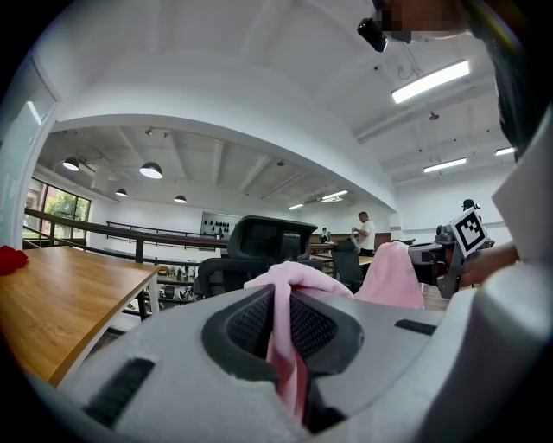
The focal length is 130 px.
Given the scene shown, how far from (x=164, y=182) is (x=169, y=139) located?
9.611ft

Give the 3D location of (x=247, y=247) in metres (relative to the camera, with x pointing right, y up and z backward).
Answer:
(-0.101, -0.092, -0.447)

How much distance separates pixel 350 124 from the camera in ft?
7.611

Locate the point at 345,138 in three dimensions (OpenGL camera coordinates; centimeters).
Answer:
(148.2, 176.8, -232.5)

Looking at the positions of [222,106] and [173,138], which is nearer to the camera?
[222,106]

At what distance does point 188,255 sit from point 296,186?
625.3 cm

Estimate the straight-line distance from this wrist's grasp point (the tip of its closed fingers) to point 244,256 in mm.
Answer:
353

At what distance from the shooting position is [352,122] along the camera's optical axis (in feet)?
7.418

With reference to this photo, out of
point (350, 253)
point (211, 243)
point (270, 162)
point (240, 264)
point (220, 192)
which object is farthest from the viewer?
point (220, 192)

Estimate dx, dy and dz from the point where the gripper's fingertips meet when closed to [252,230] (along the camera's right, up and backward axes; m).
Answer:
(-0.089, 0.021, -0.333)

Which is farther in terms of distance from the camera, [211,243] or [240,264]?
[211,243]

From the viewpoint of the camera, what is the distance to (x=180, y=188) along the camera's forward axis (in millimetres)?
5063

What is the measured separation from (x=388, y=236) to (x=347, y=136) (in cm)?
381.9

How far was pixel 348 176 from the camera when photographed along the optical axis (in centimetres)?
216.3

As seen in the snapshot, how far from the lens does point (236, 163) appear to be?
449.9 centimetres

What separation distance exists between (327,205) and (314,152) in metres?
4.852

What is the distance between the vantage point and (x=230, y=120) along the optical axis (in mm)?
1211

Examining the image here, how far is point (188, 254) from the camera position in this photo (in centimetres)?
569.0

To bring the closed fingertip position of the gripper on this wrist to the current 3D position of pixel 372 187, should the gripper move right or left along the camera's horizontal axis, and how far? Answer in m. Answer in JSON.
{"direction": "right", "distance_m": 2.340}

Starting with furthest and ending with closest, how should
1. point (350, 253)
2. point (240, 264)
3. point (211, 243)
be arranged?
point (350, 253) > point (211, 243) > point (240, 264)

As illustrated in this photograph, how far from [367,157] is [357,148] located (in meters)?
0.524

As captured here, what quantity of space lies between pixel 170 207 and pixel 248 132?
5.837m

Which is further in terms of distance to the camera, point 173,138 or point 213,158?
point 213,158

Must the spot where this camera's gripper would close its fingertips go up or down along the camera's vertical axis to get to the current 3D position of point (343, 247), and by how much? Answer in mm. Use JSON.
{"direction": "down", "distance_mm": 324}

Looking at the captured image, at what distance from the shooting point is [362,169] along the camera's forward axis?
8.311ft

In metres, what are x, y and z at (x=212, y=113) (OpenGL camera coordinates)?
(-0.711, 1.195, -1.113)

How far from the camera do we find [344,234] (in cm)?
537.6
